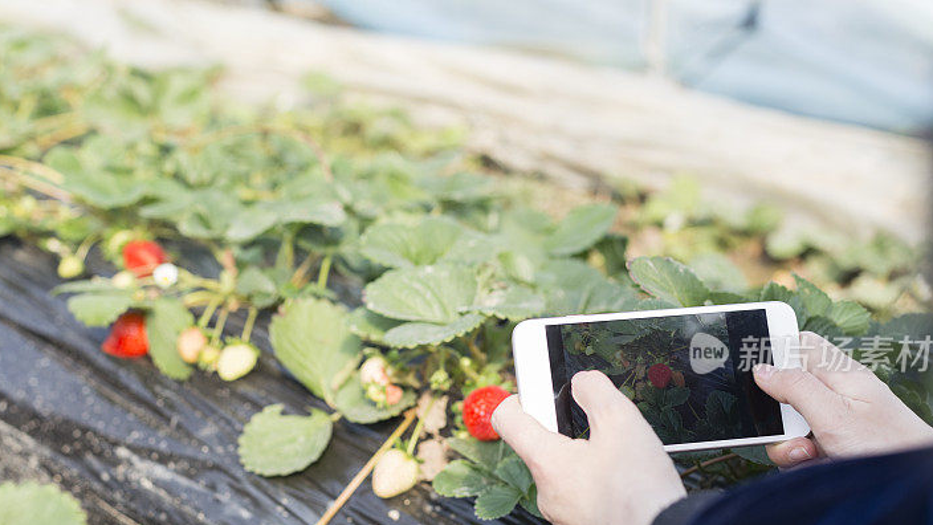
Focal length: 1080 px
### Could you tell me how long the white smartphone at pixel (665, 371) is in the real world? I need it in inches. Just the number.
5.5

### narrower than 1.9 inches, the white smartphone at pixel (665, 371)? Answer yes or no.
no

